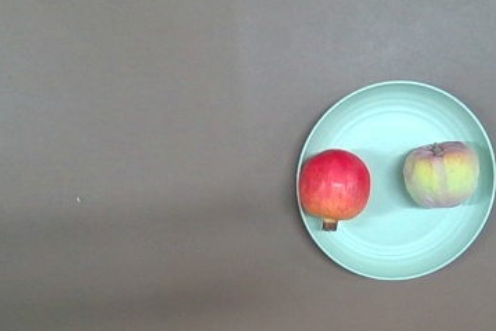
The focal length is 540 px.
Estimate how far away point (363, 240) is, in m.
0.638
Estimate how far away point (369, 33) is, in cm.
59.2
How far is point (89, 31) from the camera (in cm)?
59.4
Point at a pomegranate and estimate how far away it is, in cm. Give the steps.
Pixel: (334, 184)
Opposite edges: (302, 205), (366, 167)
Apparent size = √((366 - 302)² + (205 - 167)²) = 74 px
Actual size ≈ 7.9 cm
Distance = focal length × actual size / apparent size = 540 × 7.9 / 74 = 57.6 cm
